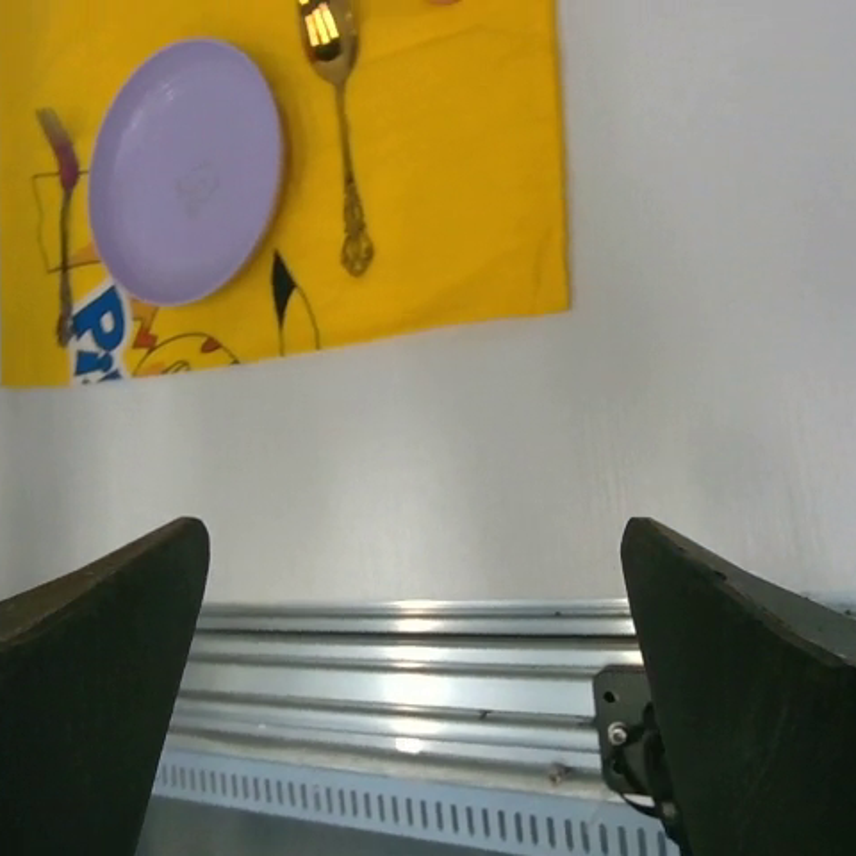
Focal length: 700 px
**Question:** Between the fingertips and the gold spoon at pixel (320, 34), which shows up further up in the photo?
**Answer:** The gold spoon at pixel (320, 34).

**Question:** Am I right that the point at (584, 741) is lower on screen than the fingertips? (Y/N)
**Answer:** Y.

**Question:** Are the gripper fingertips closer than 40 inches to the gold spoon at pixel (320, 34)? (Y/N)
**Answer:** Y.

